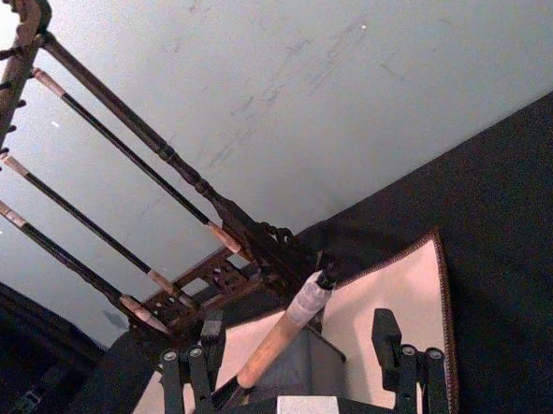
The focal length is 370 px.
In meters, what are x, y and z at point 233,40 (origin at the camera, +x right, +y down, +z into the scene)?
(-0.045, -0.176, 0.388)

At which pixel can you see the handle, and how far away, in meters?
[285,332], 0.209 meters

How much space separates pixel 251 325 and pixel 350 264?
0.15 meters

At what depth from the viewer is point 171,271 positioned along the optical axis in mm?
712

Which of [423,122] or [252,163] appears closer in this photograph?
[423,122]

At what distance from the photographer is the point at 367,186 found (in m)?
0.45

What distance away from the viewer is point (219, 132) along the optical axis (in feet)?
1.54

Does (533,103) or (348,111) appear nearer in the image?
(533,103)

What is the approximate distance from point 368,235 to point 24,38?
341 millimetres

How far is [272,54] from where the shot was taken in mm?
385

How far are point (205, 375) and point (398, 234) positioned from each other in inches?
10.04

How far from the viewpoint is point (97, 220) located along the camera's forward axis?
67.4 cm

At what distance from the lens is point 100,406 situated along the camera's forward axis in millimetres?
693

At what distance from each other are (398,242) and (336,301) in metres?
0.08

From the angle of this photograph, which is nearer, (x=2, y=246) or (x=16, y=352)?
(x=2, y=246)

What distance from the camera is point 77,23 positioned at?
0.43 metres

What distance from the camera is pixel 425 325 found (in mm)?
241

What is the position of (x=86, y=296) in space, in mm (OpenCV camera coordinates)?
(-464, 220, 903)
